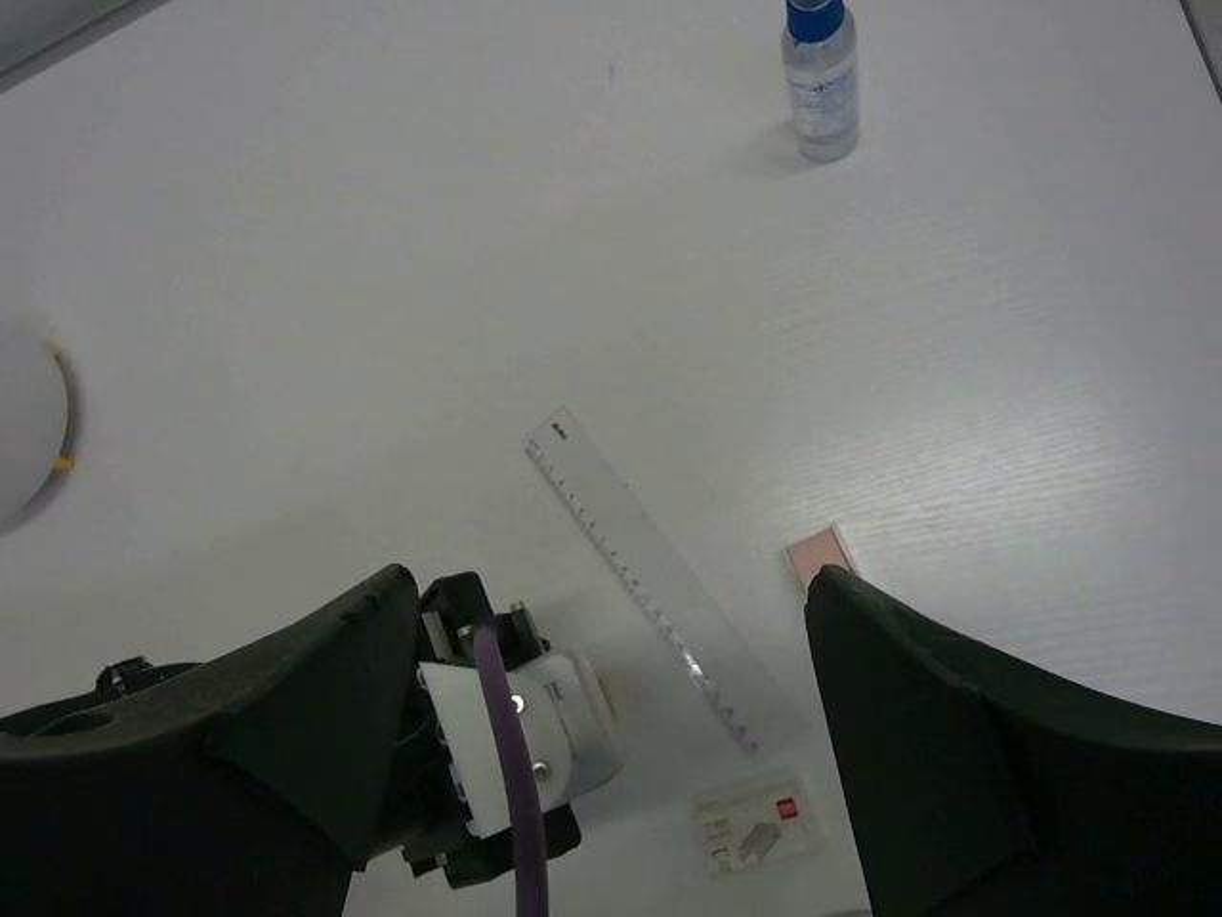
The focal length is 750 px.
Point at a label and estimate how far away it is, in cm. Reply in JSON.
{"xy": [825, 96], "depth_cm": 33.4}
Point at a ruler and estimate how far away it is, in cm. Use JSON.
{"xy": [739, 692], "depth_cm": 36.7}
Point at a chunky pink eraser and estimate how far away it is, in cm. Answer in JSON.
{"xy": [821, 549], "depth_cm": 36.0}
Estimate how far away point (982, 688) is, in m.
0.08
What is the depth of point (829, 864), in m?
0.34
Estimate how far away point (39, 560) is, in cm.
53.4
